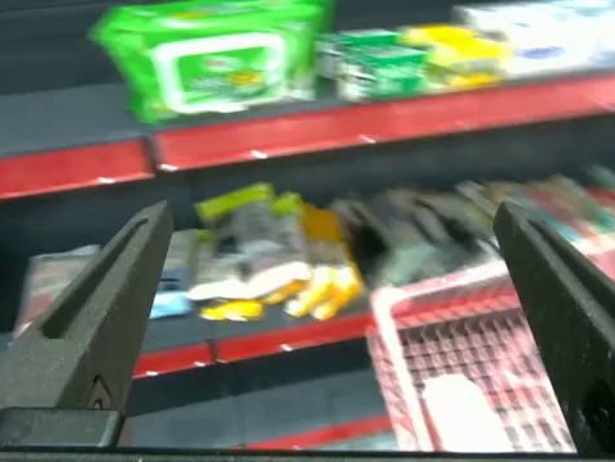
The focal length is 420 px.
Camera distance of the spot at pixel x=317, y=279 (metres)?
Roughly 0.757 meters
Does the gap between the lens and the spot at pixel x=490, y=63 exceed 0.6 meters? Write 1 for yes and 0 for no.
0
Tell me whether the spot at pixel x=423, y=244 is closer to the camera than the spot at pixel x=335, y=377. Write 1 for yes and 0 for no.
1
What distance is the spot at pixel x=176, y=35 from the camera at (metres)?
Roughly 0.391 meters
